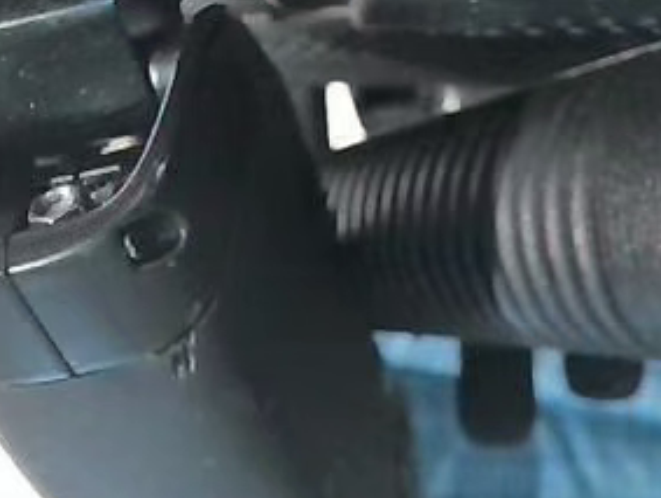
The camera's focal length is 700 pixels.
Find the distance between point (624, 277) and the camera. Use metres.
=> 0.066
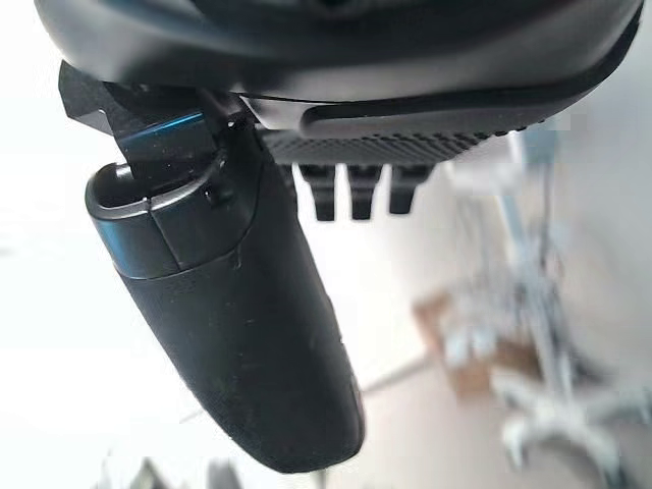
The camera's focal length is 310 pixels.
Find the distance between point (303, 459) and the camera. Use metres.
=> 0.092
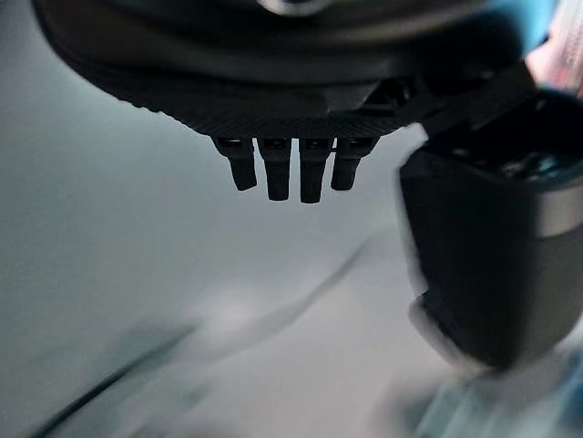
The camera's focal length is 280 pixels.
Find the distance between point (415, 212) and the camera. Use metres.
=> 0.084
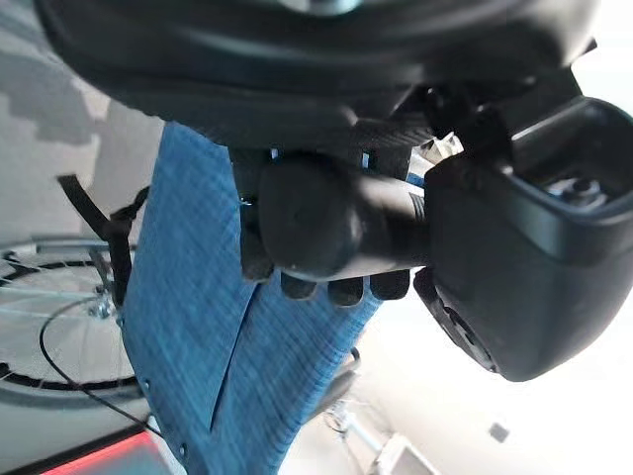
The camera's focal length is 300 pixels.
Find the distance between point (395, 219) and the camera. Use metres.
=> 0.089
